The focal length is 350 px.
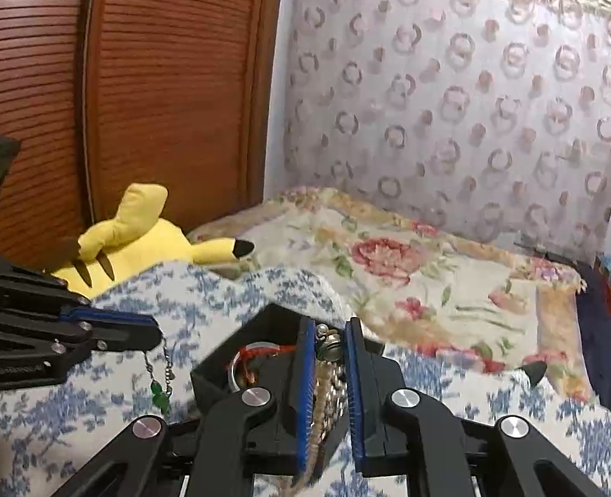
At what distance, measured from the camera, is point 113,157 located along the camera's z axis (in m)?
0.87

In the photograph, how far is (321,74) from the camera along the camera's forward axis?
82.06 inches

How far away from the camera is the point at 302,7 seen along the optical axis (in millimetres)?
1953

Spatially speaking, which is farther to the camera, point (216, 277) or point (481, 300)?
point (481, 300)

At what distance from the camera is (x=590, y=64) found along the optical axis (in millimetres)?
1271

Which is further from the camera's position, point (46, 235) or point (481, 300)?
point (481, 300)

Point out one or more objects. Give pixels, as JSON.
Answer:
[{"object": "thin silver chain", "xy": [168, 368]}]

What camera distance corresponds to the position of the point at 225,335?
39.9 cm

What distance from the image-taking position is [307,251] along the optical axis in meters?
1.17

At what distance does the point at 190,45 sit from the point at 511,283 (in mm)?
1349

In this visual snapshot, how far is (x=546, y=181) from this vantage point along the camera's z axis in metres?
1.66

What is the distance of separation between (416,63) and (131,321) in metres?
2.11

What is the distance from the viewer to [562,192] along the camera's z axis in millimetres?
1618

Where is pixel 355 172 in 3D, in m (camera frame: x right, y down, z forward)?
(0.323, -0.492, 2.233)

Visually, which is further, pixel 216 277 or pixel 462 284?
pixel 462 284

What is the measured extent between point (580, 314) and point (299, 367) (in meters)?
1.24

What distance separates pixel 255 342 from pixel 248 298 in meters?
0.12

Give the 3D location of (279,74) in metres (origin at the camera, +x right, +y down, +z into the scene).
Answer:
(-0.191, -1.164, 2.166)
